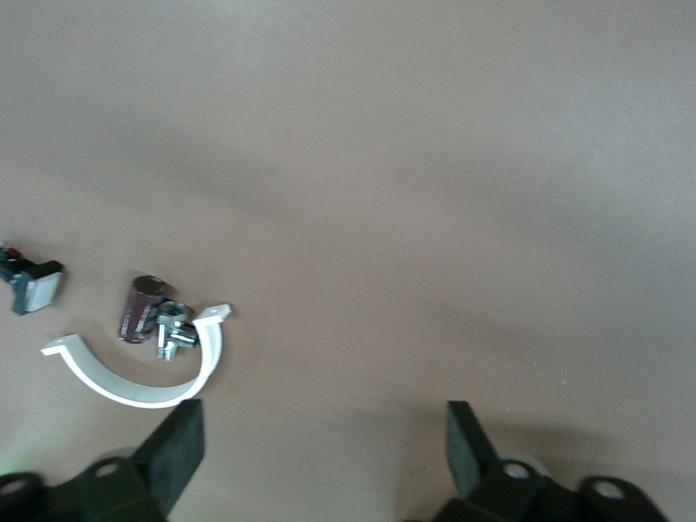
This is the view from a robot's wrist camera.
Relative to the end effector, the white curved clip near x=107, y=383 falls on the left.
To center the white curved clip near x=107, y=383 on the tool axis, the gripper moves 9.5 in left and 3.2 in down.
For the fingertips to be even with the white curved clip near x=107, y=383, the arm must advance 10.3 in.
